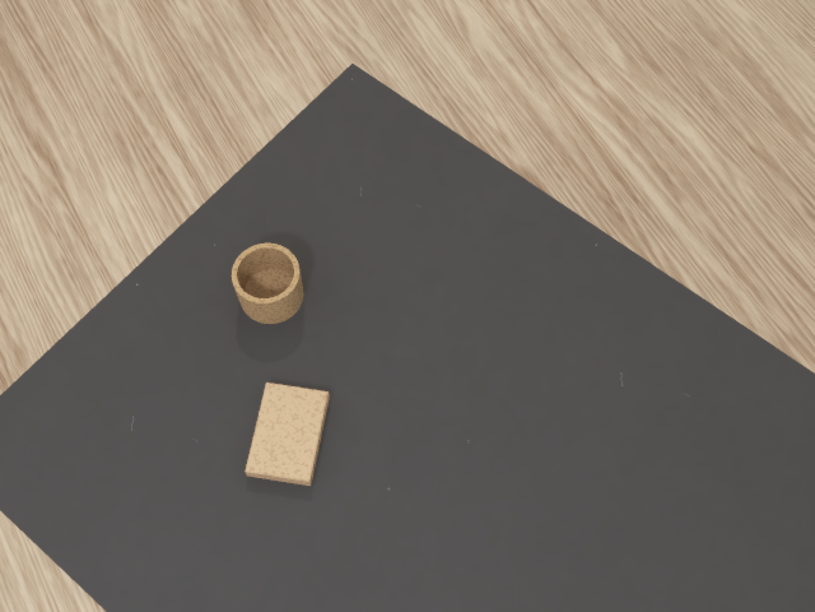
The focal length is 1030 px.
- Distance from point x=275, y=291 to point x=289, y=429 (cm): 9.2
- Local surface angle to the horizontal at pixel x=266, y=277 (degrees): 1
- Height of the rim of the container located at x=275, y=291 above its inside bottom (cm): 2.6
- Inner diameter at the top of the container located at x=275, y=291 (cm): 3.4
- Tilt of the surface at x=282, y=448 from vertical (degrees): 90
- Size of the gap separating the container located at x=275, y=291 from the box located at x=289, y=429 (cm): 4.1
